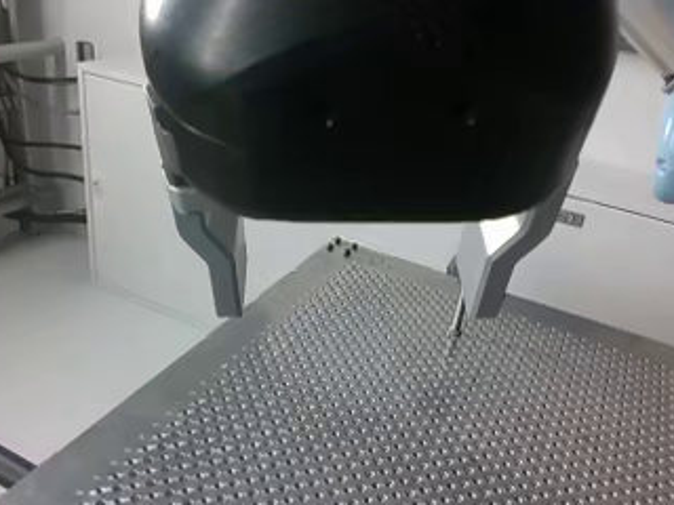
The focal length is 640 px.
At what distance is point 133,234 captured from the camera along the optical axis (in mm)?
1930

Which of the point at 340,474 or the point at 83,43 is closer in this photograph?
the point at 340,474

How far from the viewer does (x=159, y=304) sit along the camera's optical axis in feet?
6.512

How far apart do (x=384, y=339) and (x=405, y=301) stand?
10.6cm

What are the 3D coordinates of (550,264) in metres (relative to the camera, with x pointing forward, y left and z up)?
(1.375, -0.450, -0.025)

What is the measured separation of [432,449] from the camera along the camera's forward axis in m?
0.641

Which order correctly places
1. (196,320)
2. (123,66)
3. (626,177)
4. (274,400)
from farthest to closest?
1. (196,320)
2. (123,66)
3. (626,177)
4. (274,400)

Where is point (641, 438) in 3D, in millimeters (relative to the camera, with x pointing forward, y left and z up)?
(707, -330, -203)

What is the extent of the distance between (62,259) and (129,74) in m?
0.812

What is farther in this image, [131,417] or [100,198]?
[100,198]

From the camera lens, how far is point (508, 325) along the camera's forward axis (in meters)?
0.883

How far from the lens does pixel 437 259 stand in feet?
4.746

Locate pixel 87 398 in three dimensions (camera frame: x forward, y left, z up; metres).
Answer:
(1.651, 0.657, -0.385)

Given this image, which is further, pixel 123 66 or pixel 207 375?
pixel 123 66

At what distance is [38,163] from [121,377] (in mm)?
913

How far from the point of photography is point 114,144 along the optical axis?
1807mm

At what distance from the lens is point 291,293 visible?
0.872 m

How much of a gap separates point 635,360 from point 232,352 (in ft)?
1.705

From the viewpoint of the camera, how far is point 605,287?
4.411ft

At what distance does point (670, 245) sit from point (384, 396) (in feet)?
2.735

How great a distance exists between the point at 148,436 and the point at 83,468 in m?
0.066

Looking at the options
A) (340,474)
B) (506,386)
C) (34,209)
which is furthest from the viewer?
(34,209)

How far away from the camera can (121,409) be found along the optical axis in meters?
0.625
